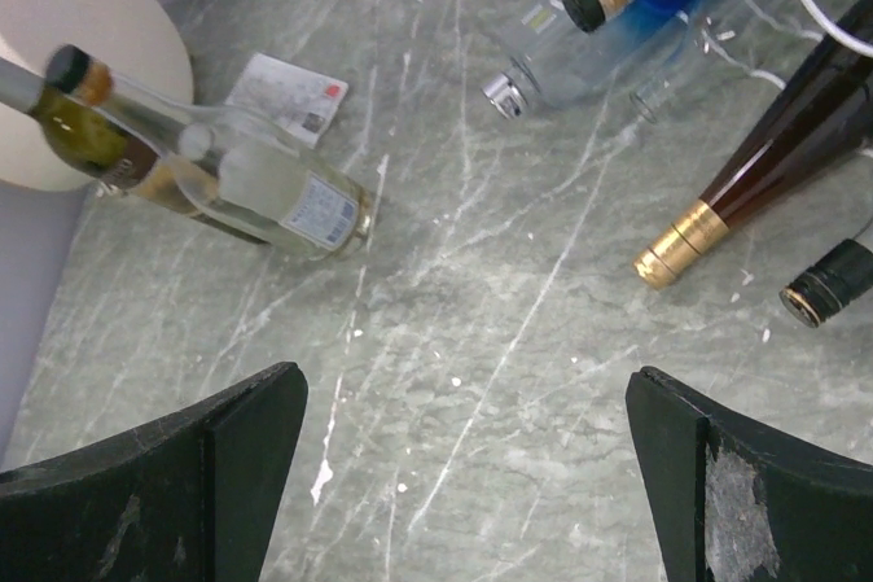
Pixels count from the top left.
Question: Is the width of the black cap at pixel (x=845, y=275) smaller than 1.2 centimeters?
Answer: Nope

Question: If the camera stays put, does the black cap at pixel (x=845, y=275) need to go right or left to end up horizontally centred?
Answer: Left

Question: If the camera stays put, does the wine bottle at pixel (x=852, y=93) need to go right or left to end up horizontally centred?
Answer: Left

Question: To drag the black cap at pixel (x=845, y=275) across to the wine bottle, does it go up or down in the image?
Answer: Up

